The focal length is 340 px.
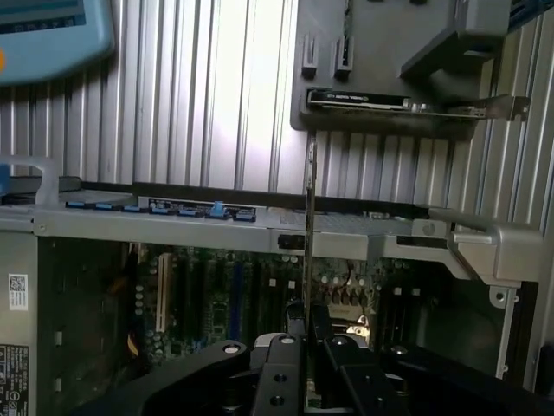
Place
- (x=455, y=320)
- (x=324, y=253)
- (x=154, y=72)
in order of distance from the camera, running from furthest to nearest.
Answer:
(x=154, y=72), (x=455, y=320), (x=324, y=253)

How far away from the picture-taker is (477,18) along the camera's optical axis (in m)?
0.234

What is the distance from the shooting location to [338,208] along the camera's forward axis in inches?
14.82

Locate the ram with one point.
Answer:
[311, 198]

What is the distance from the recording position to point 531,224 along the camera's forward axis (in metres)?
0.394

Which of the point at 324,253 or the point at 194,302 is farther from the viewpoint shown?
the point at 194,302

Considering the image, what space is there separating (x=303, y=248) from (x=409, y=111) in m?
0.172

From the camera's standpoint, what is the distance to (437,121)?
37.0 cm

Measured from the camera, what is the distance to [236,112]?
38.2cm

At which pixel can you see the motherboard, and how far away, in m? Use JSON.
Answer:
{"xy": [216, 295], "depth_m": 0.385}

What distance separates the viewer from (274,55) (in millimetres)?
377

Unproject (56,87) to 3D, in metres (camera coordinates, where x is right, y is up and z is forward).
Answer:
(-0.246, 0.140, 0.377)

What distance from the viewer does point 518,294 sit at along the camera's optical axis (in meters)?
0.231

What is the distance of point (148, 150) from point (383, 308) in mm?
321

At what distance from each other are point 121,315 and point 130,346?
1.36 inches

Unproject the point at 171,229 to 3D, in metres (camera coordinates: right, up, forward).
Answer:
(-0.069, -0.011, 0.225)

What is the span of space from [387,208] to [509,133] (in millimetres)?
168

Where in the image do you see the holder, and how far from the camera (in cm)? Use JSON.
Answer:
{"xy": [372, 51], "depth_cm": 36.7}

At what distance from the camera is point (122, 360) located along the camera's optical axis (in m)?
0.377

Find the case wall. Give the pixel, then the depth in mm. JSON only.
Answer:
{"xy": [172, 222], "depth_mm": 225}

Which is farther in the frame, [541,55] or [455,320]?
[541,55]
